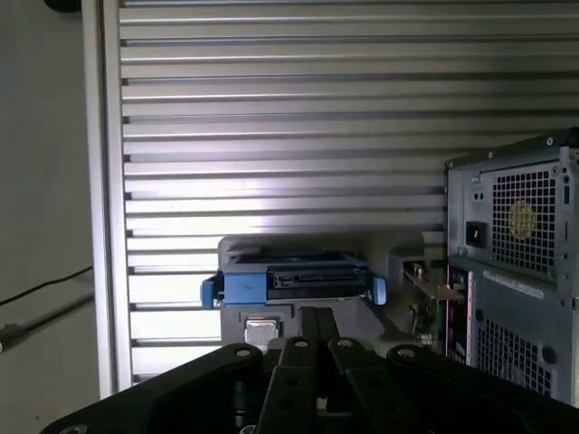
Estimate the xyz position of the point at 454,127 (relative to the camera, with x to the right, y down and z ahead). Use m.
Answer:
(0.173, -0.099, 0.373)

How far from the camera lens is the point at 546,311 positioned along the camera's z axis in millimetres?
232

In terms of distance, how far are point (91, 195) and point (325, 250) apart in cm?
24.9

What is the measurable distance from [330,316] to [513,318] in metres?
0.191

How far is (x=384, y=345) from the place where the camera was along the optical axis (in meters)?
0.242

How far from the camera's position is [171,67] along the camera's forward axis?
367mm

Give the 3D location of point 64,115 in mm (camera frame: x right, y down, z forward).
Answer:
(-749, -353, 1176)

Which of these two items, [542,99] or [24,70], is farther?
[24,70]

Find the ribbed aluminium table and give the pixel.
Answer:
(298, 136)

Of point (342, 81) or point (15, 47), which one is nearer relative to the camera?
point (342, 81)

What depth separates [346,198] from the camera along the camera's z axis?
37.6 centimetres

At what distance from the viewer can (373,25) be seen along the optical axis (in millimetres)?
366

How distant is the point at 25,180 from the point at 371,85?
1264mm

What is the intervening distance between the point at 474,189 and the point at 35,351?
1.439 metres

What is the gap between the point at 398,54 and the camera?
0.368 m

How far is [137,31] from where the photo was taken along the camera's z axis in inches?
14.35

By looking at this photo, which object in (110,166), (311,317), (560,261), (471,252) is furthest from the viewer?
(110,166)

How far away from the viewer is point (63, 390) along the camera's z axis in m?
1.218
